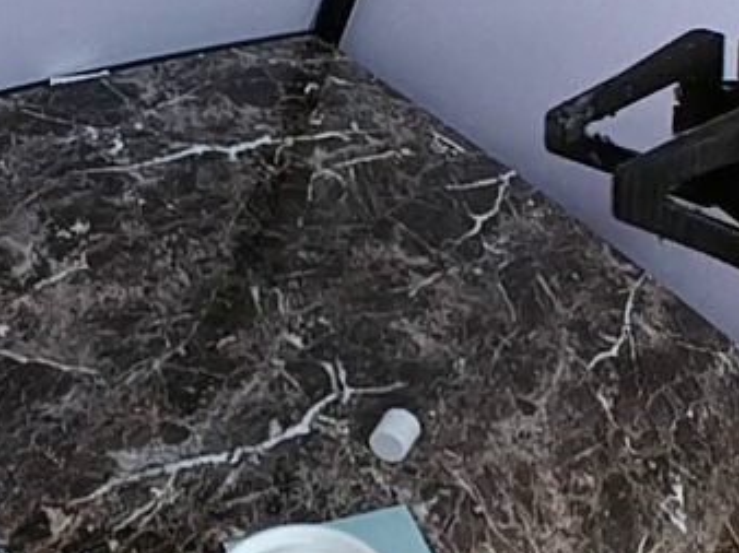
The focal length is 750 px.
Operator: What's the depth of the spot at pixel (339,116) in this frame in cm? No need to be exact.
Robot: Roughly 73 cm from the viewpoint.
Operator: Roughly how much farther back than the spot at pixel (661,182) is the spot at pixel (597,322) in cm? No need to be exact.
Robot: Approximately 43 cm.
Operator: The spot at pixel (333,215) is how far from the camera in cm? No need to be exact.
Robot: Estimated at 60 cm.
